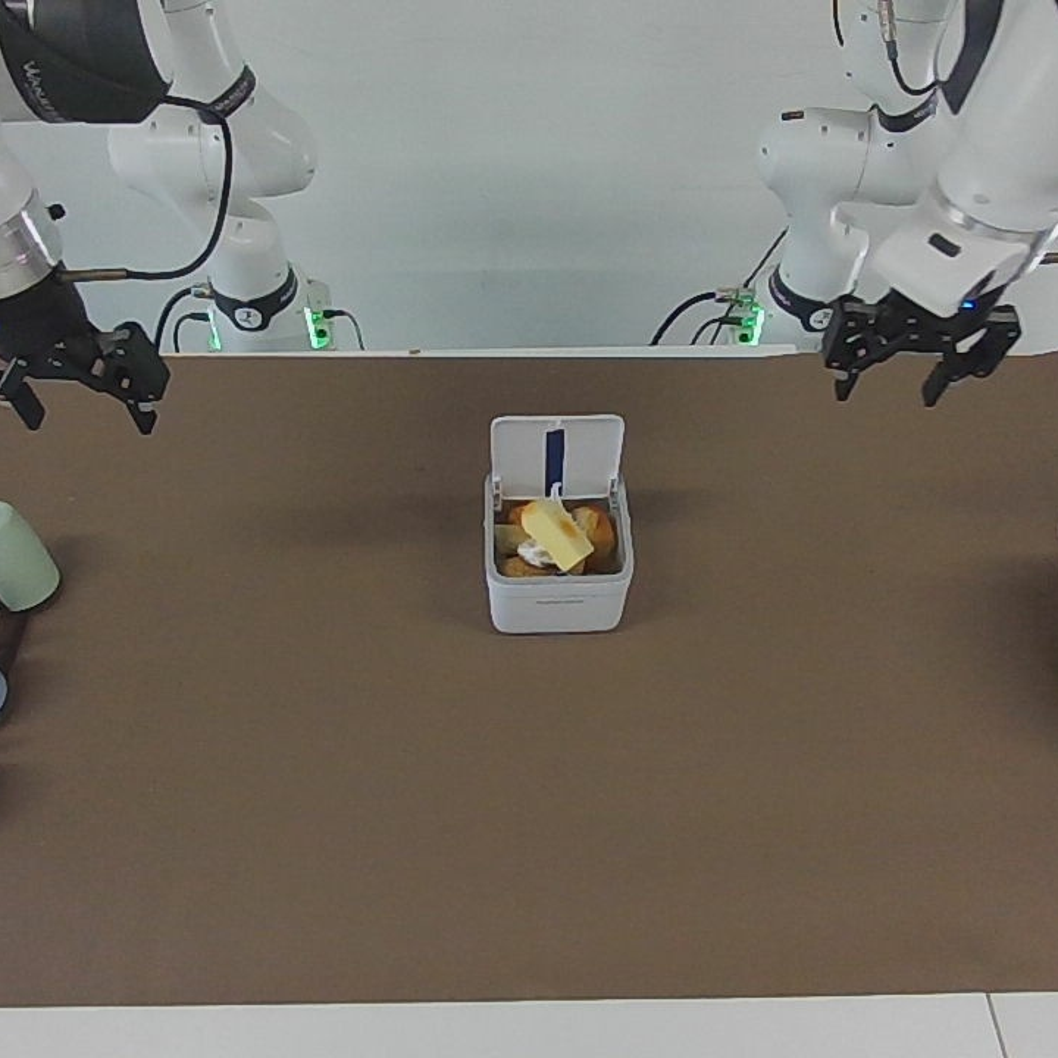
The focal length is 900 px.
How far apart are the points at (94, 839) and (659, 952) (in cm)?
53.5
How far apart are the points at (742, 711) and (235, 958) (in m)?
0.536
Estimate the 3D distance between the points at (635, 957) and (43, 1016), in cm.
51.0
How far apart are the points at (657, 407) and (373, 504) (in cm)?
39.5
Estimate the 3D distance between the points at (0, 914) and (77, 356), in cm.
51.8
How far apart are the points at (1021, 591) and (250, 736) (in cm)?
86.6
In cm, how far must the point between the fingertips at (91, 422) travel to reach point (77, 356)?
9.4
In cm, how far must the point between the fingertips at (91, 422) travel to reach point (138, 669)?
32.8
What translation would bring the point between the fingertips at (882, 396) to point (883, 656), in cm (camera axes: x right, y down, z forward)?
7.8, 25.4, 19.9
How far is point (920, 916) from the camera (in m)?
0.826
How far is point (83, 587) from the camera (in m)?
1.013
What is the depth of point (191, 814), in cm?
86.7
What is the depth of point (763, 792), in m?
0.894
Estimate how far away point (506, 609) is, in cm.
95.1
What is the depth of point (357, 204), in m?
1.766
